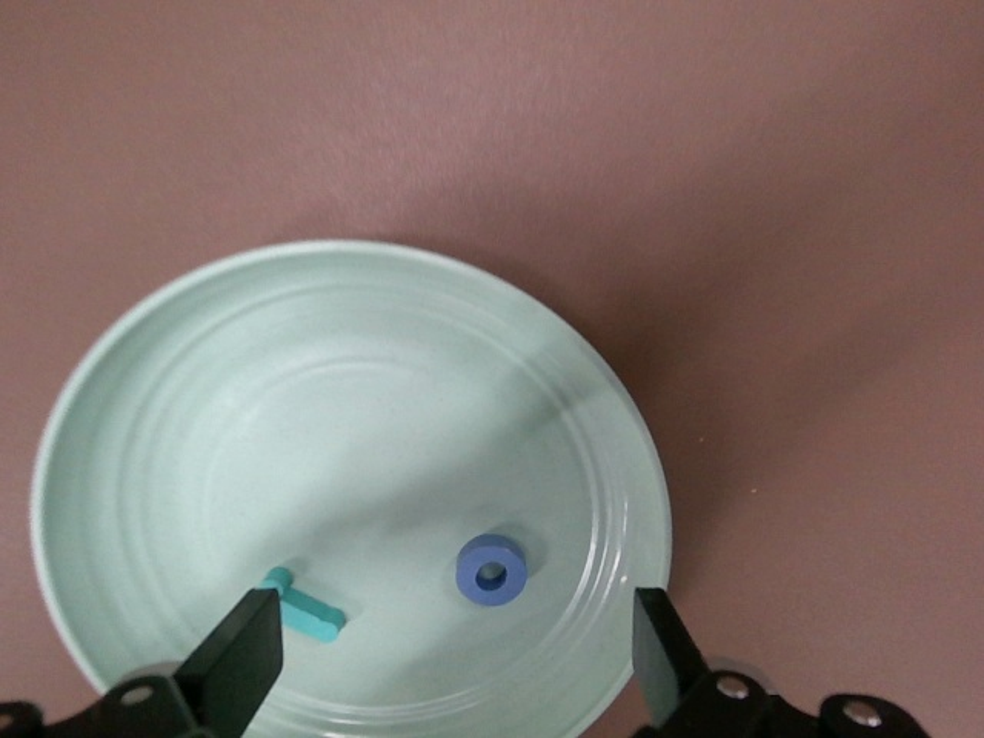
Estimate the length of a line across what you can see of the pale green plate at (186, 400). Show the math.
Actual size ≈ 18.9 cm
Edges: (33, 490), (666, 490)
Apparent size = 666 - 33 = 633 px
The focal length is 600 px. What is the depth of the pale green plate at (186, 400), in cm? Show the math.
Depth = focal length * actual size / apparent size = 600 * 18.9 / 633 = 17.9 cm
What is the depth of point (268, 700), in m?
0.212
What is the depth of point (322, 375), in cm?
19.2
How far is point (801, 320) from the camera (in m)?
0.198
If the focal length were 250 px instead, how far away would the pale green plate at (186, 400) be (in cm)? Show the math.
Depth = focal length * actual size / apparent size = 250 * 18.9 / 633 = 7.5 cm
